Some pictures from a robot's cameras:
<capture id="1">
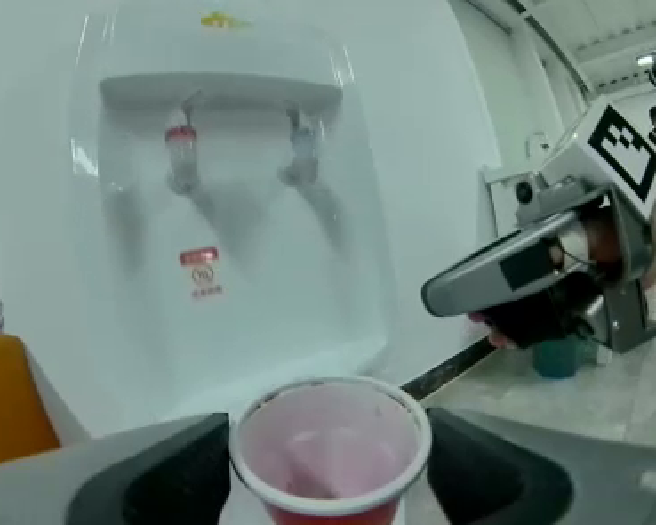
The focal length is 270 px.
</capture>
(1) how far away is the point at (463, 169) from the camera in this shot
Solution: ~1.016 metres
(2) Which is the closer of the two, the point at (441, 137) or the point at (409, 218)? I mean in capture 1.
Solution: The point at (409, 218)
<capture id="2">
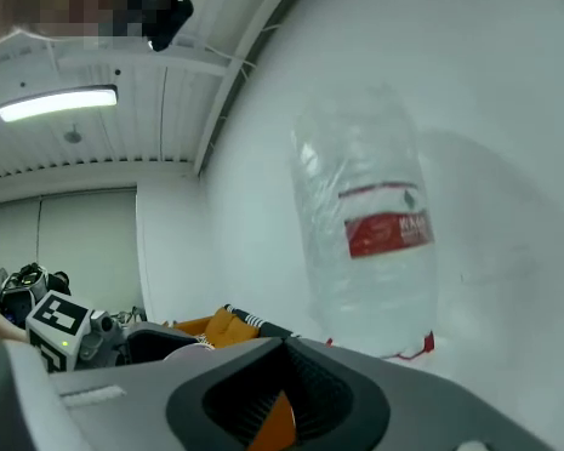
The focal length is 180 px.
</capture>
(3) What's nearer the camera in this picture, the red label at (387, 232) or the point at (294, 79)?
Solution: The red label at (387, 232)
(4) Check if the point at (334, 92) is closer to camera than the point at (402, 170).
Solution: No
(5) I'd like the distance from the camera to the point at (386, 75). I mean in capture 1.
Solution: ~0.853 metres
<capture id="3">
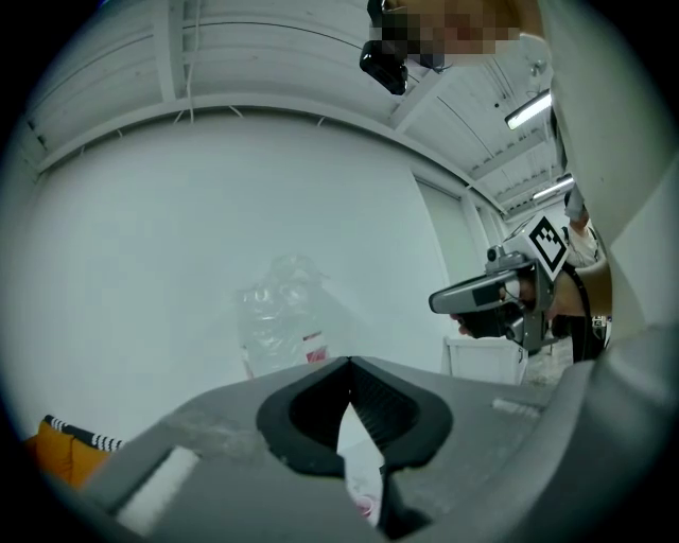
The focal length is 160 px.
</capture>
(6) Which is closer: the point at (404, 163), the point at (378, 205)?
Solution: The point at (378, 205)
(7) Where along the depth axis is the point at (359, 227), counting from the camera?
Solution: ~0.911 metres
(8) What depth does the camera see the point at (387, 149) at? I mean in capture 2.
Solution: ~0.256 metres
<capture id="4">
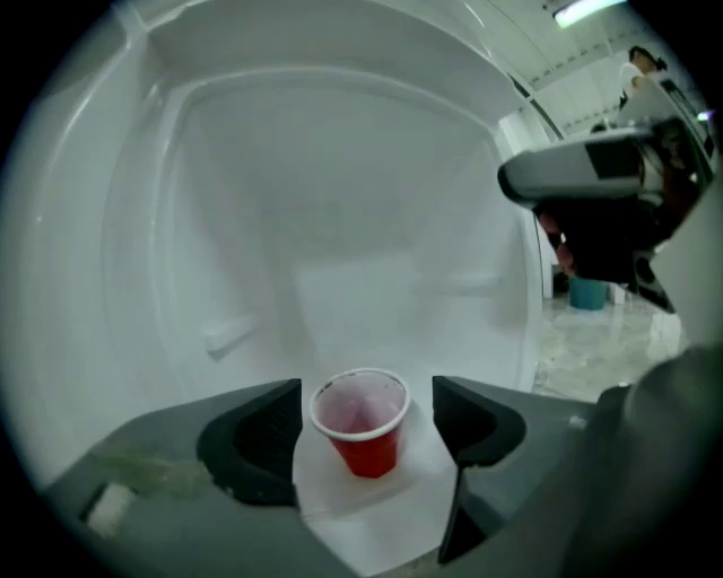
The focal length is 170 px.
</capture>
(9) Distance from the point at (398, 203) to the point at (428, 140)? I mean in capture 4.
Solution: ~0.232 metres
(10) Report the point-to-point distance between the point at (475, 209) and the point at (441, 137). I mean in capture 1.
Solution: ~0.320 metres
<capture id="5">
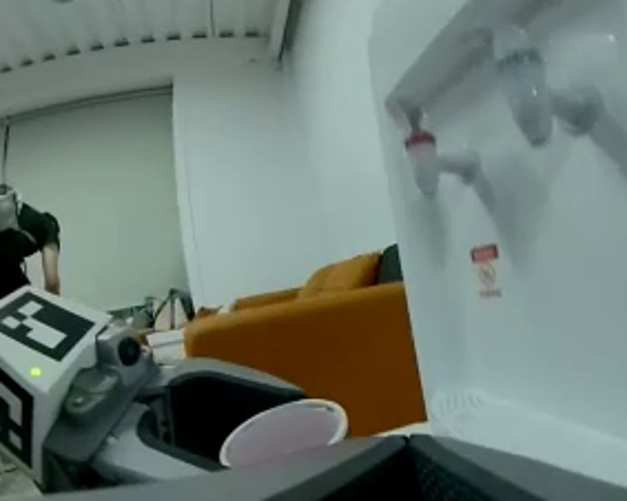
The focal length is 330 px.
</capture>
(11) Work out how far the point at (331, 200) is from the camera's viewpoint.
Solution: ~2.172 metres
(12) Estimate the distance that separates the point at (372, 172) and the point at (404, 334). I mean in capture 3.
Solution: ~1.156 metres
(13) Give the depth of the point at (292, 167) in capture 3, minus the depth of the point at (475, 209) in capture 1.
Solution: -0.213 metres
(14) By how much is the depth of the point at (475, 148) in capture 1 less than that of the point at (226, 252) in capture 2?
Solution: 0.885 metres
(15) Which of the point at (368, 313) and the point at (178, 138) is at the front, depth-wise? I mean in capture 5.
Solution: The point at (368, 313)
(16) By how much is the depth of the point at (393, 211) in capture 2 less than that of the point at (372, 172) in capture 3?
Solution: 0.840 metres
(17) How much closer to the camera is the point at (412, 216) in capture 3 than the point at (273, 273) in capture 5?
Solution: 1.656 metres
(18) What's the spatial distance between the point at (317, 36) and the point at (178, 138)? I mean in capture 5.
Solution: ~1.475 metres
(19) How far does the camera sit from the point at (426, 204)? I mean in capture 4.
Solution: ~0.428 metres
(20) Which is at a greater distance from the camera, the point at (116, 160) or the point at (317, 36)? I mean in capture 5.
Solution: The point at (116, 160)
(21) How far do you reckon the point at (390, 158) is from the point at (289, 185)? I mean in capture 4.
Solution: ~0.285 metres
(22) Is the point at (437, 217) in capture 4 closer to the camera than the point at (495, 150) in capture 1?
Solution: Yes
